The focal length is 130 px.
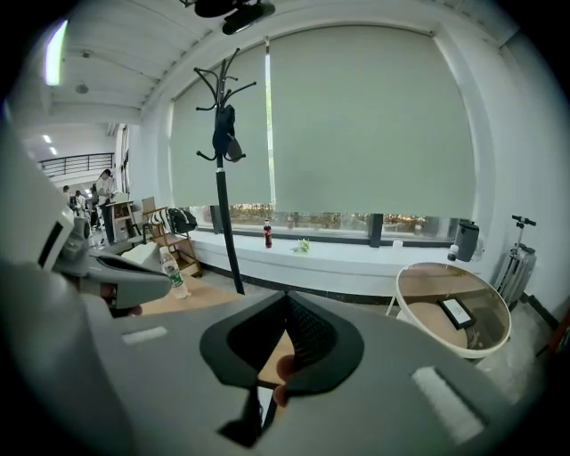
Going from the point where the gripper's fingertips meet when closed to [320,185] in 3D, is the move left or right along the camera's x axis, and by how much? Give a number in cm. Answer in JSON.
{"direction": "right", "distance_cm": 25.2}

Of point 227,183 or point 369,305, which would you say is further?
point 227,183

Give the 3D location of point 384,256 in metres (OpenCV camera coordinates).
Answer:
(0.676, 0.210, 0.804)

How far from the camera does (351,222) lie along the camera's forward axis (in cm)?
108.9

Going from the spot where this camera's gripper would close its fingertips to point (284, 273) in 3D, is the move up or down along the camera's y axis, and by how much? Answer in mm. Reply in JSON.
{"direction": "down", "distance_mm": 333}

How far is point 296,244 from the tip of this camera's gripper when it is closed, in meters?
1.05

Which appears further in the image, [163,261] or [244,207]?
[244,207]

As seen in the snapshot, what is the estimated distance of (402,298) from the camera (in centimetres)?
37.7

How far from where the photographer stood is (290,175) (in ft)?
3.31

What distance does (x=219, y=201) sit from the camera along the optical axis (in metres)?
0.67

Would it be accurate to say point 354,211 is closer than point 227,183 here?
Yes

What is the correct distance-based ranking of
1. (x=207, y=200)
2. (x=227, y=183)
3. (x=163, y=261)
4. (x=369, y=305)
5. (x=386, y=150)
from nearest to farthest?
(x=163, y=261), (x=386, y=150), (x=369, y=305), (x=227, y=183), (x=207, y=200)

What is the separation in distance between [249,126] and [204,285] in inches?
49.47

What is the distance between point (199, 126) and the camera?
120.6 centimetres

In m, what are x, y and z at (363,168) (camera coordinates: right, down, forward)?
(0.527, -0.391, 0.809)

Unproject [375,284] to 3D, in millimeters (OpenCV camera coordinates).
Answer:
(610, 405, 788)

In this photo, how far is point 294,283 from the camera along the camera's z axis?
104.2 centimetres

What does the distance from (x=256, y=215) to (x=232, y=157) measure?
801 mm

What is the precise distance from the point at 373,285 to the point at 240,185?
53.58 inches

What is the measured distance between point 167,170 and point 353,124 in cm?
243.6

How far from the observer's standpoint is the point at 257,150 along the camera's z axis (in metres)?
1.05

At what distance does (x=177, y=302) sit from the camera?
16.27 inches

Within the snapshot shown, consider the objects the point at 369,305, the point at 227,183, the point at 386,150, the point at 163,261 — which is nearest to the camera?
the point at 163,261

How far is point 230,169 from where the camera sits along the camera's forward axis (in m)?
1.20

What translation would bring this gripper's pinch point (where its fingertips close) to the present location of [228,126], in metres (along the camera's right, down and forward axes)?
(-0.273, -0.528, 0.425)

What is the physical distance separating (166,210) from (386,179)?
187.2 cm

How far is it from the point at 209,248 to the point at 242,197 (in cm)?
66.3
